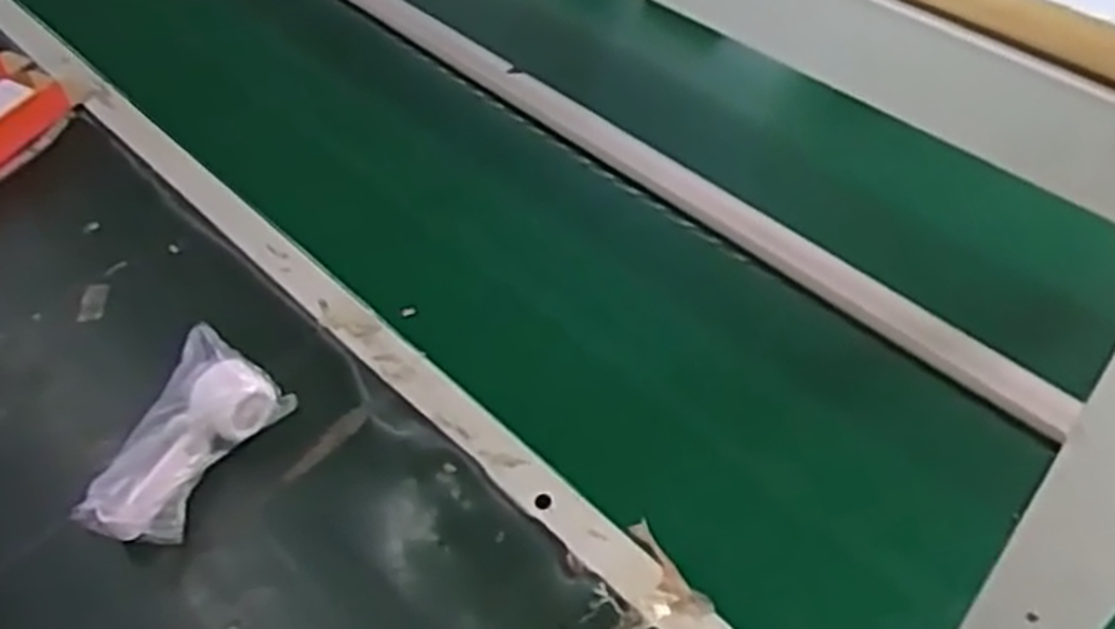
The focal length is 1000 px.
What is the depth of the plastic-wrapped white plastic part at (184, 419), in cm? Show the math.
Endpoints: (250, 360), (106, 536)
Real size ≈ 19.0 cm
Size in the image = √((250 - 106)² + (536 - 360)²) = 227 px
Distance from the camera = focal length · real size / size in the image = 1000 · 19.0 / 227 = 83.7 cm
